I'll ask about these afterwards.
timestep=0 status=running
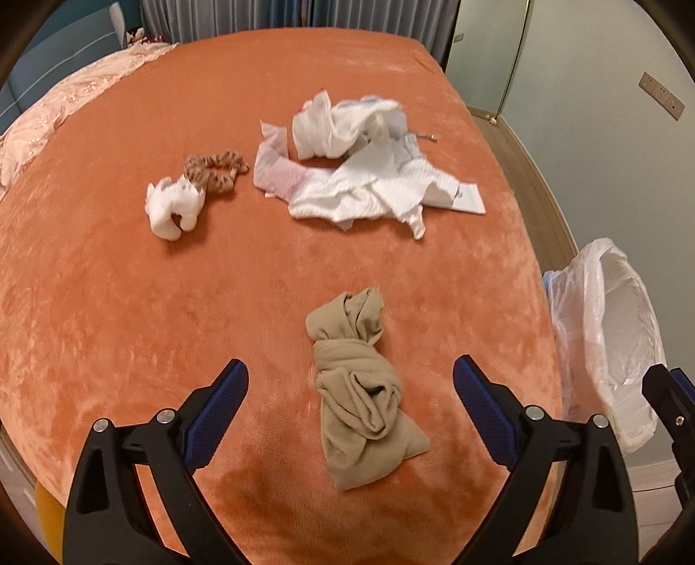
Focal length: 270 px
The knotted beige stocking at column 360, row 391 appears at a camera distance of 5 inches.
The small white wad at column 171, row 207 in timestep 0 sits 7 inches from the camera.
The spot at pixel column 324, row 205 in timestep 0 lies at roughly 9 inches from the camera.
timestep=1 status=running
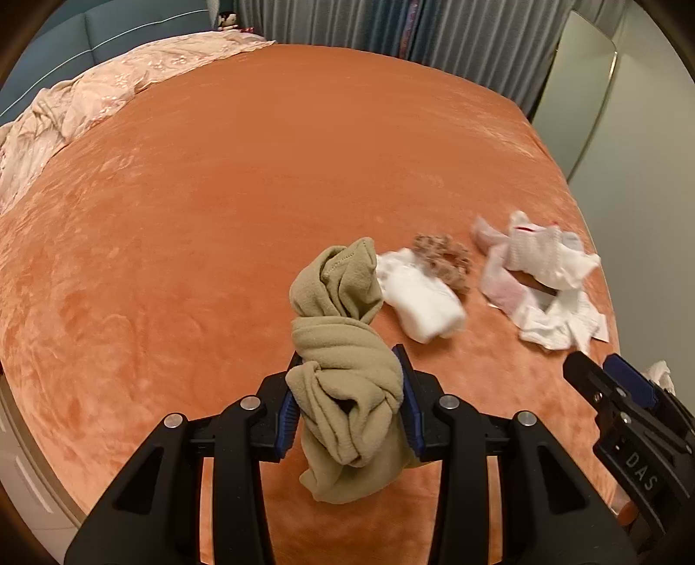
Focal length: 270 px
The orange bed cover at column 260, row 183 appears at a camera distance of 12 inches.
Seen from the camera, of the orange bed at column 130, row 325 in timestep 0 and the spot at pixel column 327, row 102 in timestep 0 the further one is the spot at pixel column 327, row 102 in timestep 0.
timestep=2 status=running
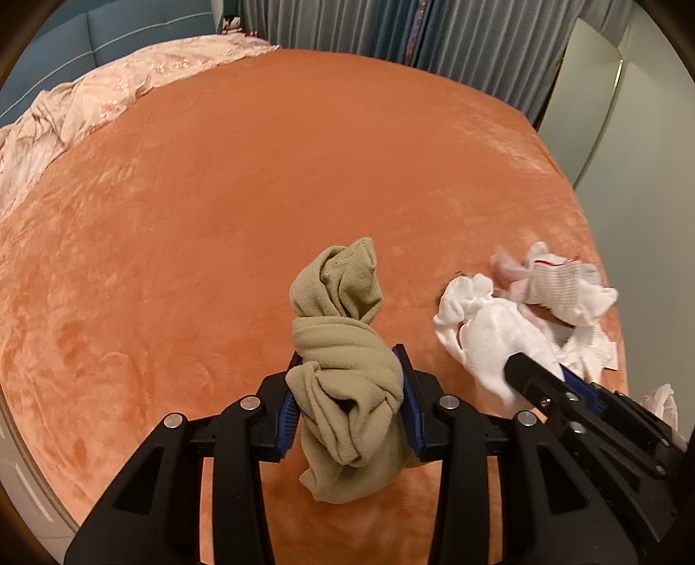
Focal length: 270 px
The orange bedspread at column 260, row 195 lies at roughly 12 inches from the camera.
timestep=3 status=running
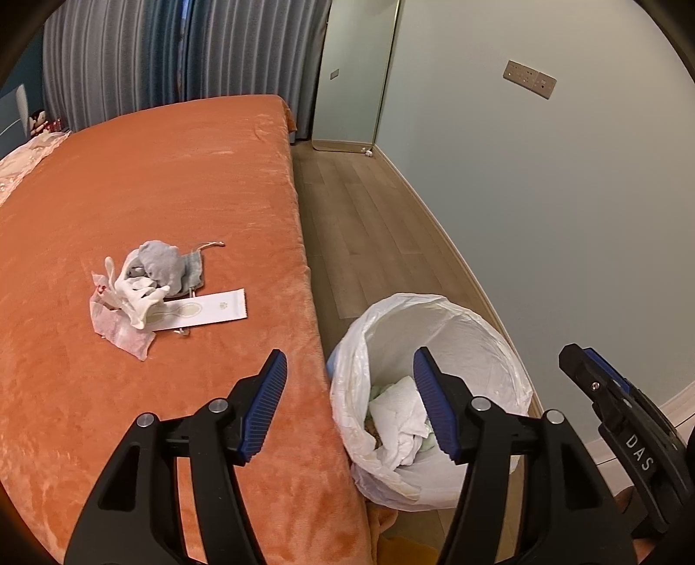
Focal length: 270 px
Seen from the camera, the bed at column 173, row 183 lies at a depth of 19 inches.
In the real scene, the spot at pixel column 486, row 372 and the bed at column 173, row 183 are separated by 28 inches, point to point.
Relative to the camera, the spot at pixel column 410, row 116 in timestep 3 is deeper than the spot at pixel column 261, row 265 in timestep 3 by 41 inches.
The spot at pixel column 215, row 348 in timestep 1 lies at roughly 8 inches from the camera.
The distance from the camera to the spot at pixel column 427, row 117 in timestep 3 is 49 inches.
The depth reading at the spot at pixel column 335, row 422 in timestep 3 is 10 inches.
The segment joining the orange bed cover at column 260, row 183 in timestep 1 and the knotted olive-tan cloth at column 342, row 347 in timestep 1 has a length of 11 inches.
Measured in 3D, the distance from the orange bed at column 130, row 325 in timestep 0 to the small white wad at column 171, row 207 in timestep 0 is 4 inches.
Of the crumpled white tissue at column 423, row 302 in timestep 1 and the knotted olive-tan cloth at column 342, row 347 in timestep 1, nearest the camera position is the knotted olive-tan cloth.
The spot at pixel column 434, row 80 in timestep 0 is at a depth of 19 inches.
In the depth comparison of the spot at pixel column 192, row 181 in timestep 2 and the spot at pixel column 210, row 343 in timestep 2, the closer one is the spot at pixel column 210, row 343 in timestep 2.
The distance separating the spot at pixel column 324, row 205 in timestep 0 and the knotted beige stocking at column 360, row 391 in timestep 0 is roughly 6 inches.
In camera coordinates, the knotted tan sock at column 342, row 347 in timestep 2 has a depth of 3 inches.
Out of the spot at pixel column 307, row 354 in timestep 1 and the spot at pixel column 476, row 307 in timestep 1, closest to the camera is the spot at pixel column 307, row 354 in timestep 1.
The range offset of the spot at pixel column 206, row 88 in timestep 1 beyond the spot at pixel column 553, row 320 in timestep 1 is 13 inches.
